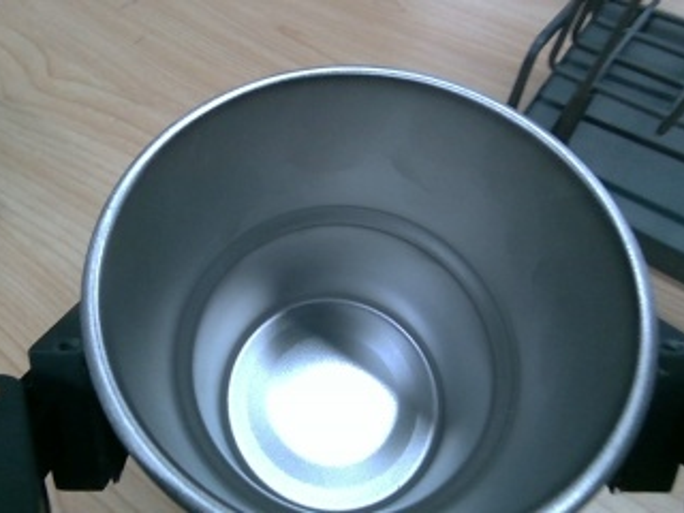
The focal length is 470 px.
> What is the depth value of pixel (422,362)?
around 100 mm
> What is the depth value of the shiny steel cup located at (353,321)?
around 112 mm
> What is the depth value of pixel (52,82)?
around 234 mm
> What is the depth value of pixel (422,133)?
around 75 mm
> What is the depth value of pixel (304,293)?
around 109 mm
